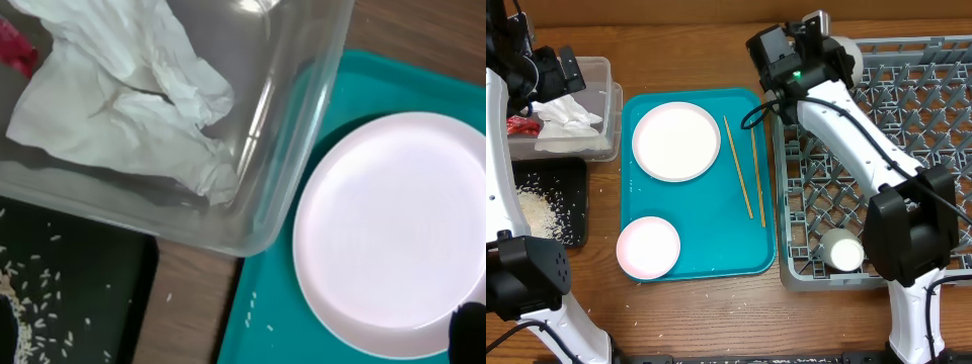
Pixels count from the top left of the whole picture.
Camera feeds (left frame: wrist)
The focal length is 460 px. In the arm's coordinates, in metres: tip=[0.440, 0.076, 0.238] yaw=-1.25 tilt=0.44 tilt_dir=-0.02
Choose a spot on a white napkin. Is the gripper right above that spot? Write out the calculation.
White napkin: pixel (115, 60)
Going straight down, the gripper lands at: (182, 193)
Offset right in the image ≈ -0.043 m
Offset up in the image ≈ 0.086 m
Image right, in the arm's axes = (cos(yaw), sin(yaw)) = (cos(-1.25), sin(-1.25)) = (0.315, -0.949)
Image up, in the arm's axes = (-sin(yaw), cos(yaw)) = (0.949, 0.315)
Move = offset right × image right + offset up × image up = -0.043 × (0.315, -0.949) + 0.086 × (0.949, 0.315) = (0.068, 0.068) m
New position = tip + move = (0.440, 0.076) + (0.068, 0.068) = (0.508, 0.144) m
Length of the move = √(0.068² + 0.068²) = 0.096 m
Lined up (within 0.02 m)? 0.096 ≥ 0.02, so no
